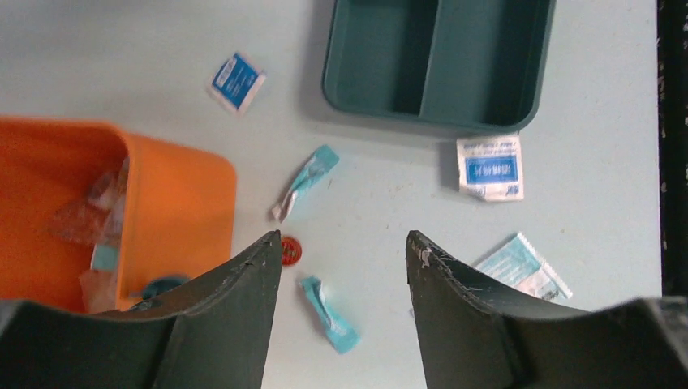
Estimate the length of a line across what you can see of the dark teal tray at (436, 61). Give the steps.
Real size ≈ 16.2 cm
Edge pixels: (324, 66), (543, 66)
Apparent size = 543 - 324 = 219 px
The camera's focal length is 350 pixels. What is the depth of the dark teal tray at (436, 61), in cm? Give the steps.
Depth = focal length · real size / apparent size = 350 · 16.2 / 219 = 25.9 cm
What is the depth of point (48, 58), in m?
0.348
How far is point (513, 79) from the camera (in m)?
0.266
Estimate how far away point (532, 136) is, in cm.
26.4
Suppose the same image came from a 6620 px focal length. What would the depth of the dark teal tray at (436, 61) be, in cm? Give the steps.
Depth = focal length · real size / apparent size = 6620 · 16.2 / 219 = 489.7 cm
